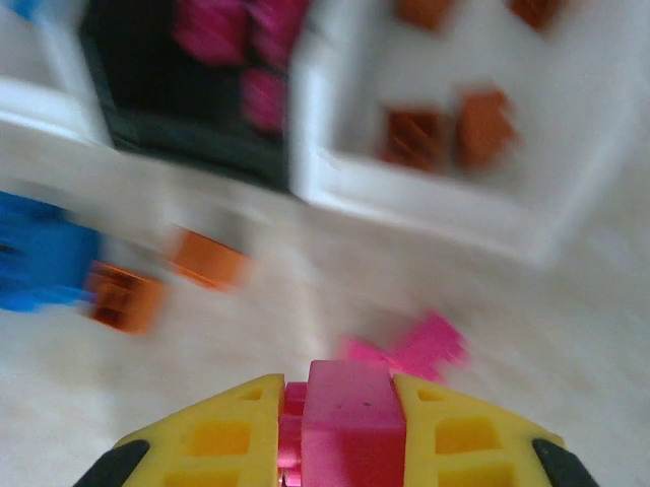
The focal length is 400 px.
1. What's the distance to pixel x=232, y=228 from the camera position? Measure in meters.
0.239 meters
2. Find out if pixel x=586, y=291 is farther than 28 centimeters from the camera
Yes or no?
No
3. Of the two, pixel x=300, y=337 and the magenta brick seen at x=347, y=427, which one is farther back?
Pixel x=300, y=337
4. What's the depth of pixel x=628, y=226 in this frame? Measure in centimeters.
20.2 centimeters
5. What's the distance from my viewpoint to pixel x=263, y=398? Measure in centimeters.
7.8 centimeters
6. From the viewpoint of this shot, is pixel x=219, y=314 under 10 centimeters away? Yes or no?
No
